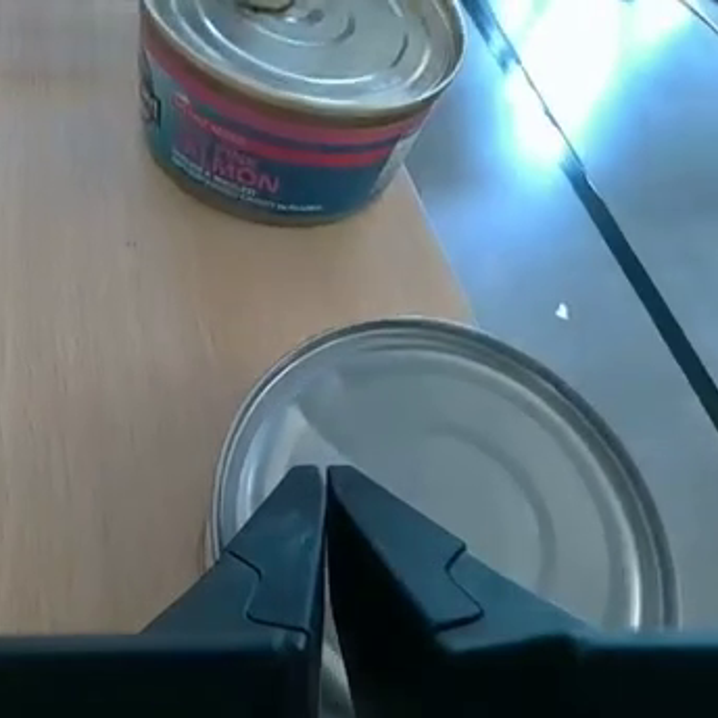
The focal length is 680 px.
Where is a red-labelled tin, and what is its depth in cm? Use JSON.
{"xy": [297, 94], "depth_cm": 15.4}
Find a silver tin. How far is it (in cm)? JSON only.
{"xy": [453, 491], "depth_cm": 13.4}
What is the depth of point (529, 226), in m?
1.689
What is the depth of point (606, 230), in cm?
176.1
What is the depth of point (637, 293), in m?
1.666
